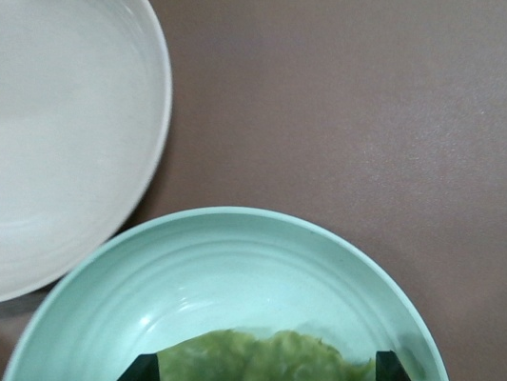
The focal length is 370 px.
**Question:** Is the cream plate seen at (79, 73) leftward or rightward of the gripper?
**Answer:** That's left.

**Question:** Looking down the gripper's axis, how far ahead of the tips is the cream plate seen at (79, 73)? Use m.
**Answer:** Approximately 0.047 metres.

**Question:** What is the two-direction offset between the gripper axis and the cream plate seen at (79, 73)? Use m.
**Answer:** It's 0.102 metres to the left and 0.134 metres up.

